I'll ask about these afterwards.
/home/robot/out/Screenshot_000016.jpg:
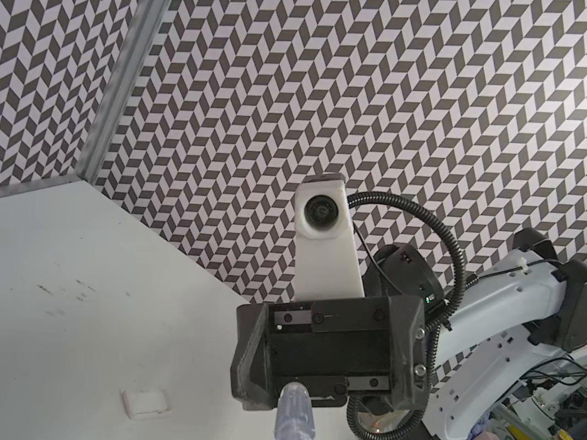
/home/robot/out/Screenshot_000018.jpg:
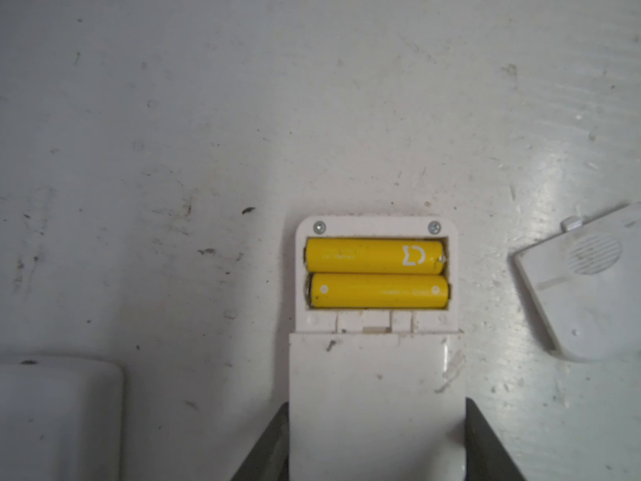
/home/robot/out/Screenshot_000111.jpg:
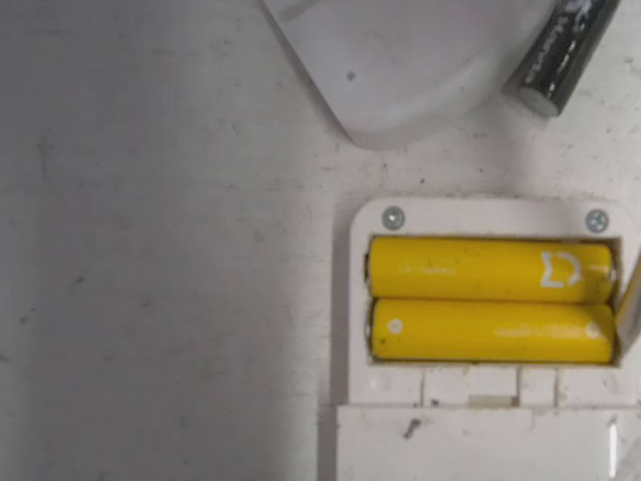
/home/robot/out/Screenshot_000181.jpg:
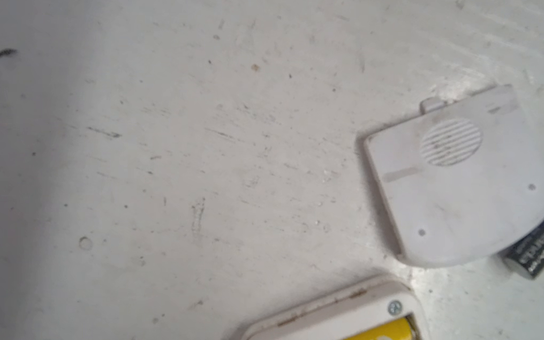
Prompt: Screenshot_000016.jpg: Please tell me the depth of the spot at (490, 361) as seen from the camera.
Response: Roughly 48.2 cm.

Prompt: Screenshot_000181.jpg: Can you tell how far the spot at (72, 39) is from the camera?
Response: Roughly 10.0 cm.

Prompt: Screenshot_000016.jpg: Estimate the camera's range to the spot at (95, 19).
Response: Roughly 62.1 cm.

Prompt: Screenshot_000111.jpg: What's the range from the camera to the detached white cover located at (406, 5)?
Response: Roughly 9.2 cm.

